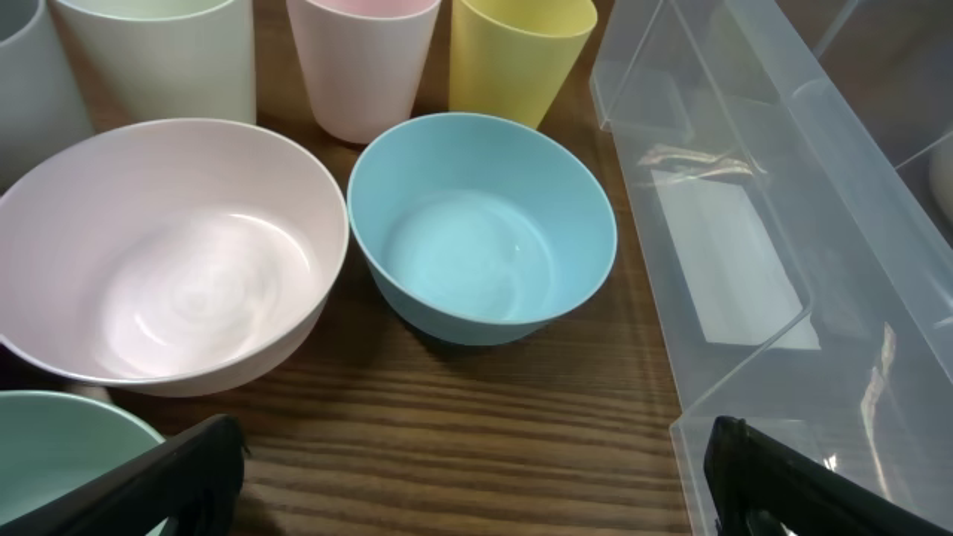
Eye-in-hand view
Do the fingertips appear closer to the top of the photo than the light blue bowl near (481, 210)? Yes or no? No.
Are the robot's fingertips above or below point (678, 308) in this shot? The robot's fingertips appear below point (678, 308) in the shot.
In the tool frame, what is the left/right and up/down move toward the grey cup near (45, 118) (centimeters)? In the tool frame, pointing the fingers straight at the grey cup near (45, 118) calls for a shift of 17.1 centimeters left and 4.2 centimeters up.
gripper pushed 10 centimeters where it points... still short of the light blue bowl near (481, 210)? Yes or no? Yes.
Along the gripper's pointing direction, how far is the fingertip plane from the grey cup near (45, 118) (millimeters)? Looks like 126 millimeters.
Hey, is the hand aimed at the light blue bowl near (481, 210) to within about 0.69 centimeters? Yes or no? No.
